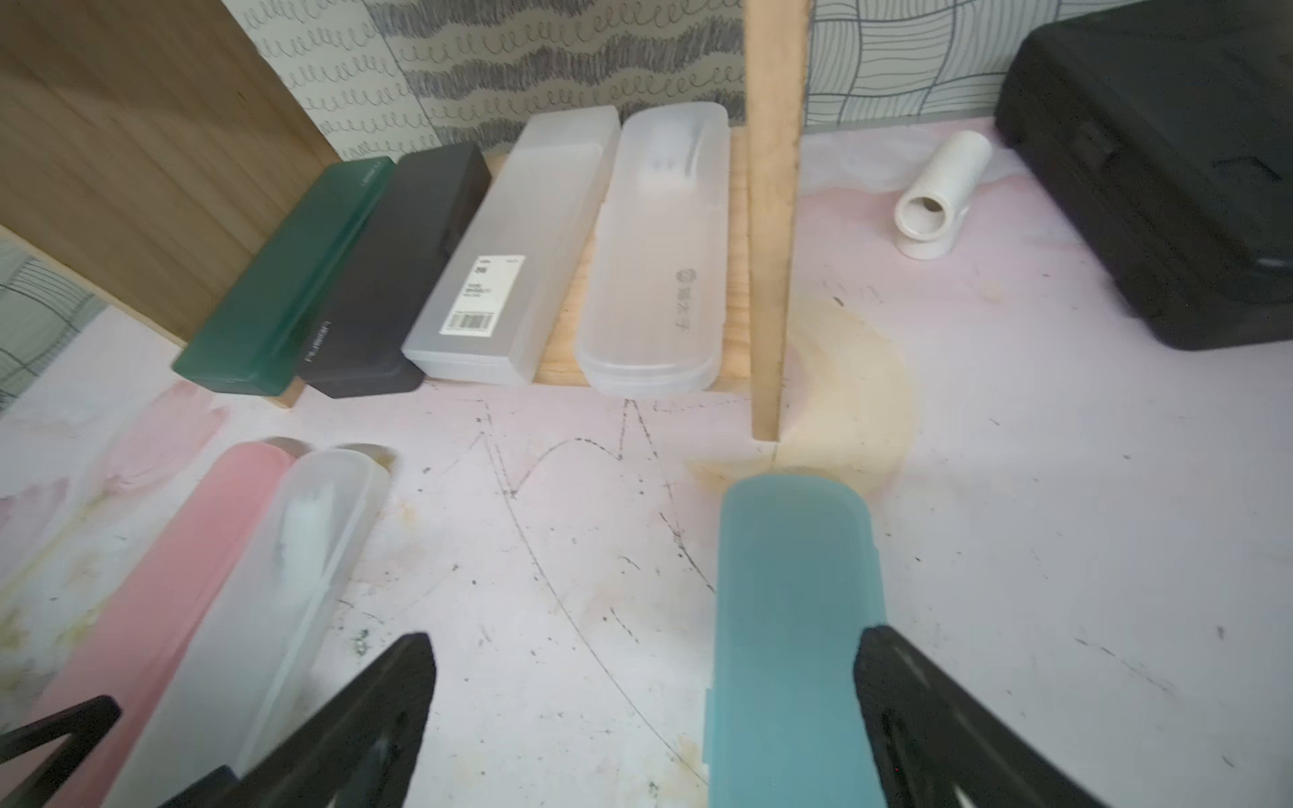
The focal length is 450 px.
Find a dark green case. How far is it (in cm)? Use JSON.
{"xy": [244, 351], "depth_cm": 27.7}
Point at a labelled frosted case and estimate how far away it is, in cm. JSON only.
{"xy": [648, 341], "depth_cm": 22.0}
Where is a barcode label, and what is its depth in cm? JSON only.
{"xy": [487, 287], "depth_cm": 25.5}
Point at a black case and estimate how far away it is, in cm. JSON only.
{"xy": [1147, 99], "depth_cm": 25.7}
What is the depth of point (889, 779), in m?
0.080
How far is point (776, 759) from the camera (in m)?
0.184
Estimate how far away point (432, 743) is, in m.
0.229
